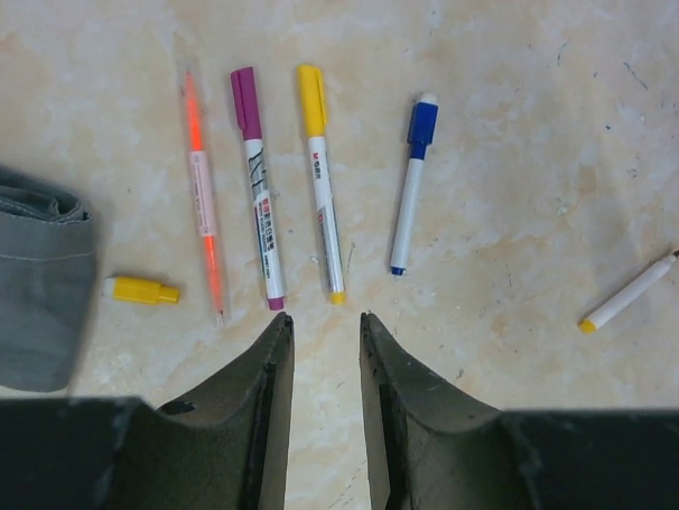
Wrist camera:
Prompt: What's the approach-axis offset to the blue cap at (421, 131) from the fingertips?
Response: 0.149 m

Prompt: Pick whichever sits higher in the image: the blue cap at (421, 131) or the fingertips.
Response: the blue cap at (421, 131)

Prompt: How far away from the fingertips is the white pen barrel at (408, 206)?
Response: 0.141 m

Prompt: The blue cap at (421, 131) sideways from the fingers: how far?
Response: 0.054 m right

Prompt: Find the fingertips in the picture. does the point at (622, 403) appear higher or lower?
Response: lower

